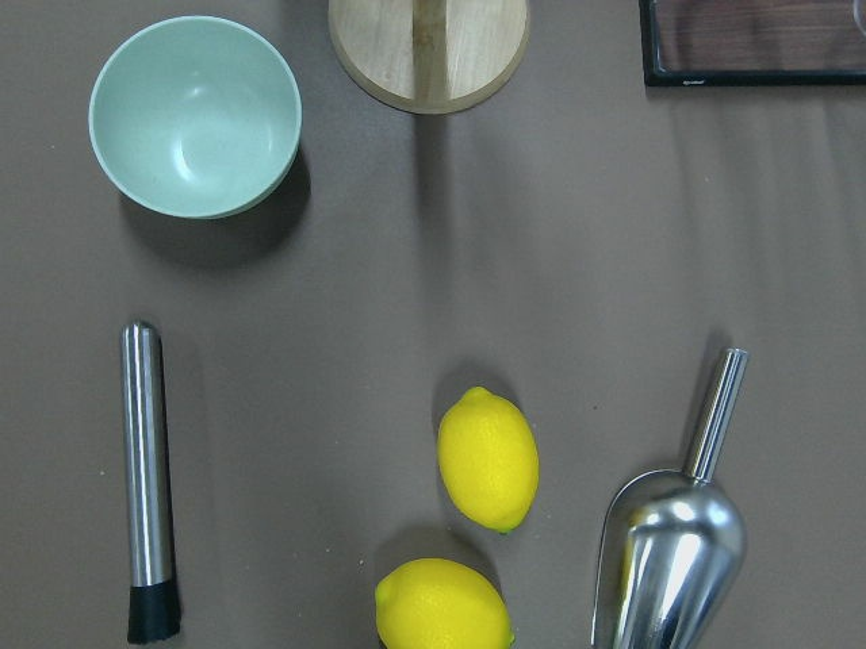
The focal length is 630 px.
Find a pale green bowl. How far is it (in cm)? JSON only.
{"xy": [194, 115], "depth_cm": 44.9}
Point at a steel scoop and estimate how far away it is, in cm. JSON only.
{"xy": [671, 553], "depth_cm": 41.5}
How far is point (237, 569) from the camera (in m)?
0.425
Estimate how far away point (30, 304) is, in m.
0.438
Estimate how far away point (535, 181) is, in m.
0.463
